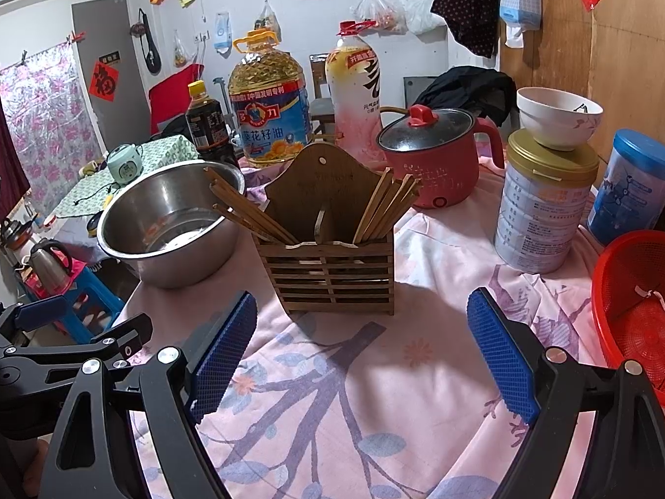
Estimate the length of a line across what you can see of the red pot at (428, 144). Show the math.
True size ≈ 17.2 cm
Edges: (414, 105), (472, 190)
Apparent size = sqrt((472 - 414)^2 + (190 - 105)^2) = 103 px
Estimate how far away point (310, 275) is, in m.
0.32
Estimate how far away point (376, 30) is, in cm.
213.5
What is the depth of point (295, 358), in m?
0.32
